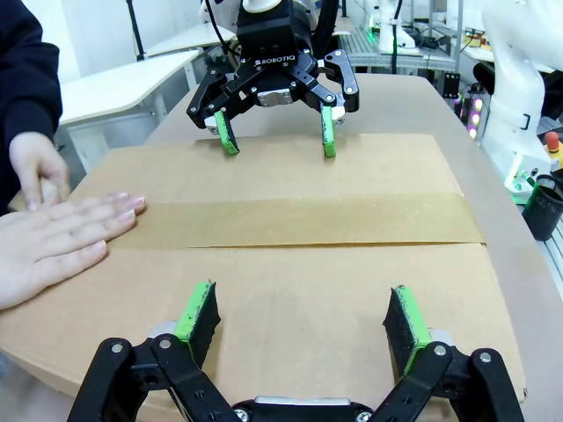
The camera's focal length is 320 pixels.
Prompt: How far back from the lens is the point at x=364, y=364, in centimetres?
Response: 12.6 centimetres

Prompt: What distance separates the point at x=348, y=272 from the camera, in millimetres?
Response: 174 millimetres

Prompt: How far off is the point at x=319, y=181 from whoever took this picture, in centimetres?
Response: 24.1 centimetres

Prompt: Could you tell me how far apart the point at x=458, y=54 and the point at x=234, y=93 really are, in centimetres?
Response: 159.1 centimetres

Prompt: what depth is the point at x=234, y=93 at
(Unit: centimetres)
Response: 27.5 centimetres

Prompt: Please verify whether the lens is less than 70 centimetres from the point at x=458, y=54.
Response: No

